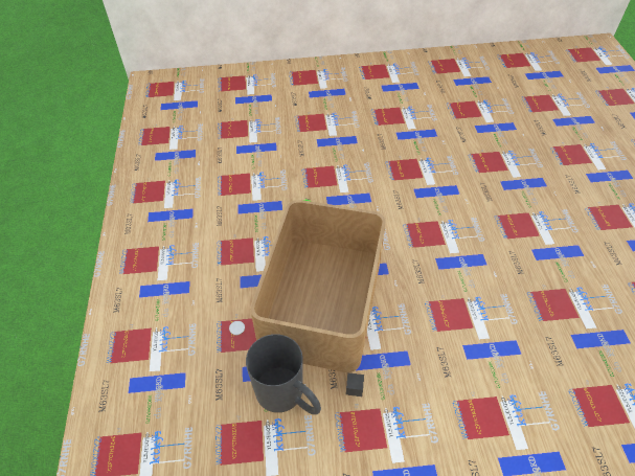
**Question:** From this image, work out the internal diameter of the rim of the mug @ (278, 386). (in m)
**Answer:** 0.073

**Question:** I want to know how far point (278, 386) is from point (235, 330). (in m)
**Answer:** 0.181

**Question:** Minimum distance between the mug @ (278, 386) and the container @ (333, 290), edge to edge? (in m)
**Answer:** 0.010

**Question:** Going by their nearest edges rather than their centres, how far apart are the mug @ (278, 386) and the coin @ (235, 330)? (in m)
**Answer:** 0.077

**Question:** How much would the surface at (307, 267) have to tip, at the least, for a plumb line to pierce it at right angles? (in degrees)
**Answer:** 0

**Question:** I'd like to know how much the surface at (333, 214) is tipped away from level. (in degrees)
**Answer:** 90

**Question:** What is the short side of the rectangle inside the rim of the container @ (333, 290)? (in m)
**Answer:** 0.150

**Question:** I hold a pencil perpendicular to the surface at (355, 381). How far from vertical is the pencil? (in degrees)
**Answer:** 0

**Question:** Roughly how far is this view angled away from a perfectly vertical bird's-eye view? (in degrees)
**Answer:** 40

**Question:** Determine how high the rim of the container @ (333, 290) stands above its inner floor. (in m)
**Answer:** 0.099

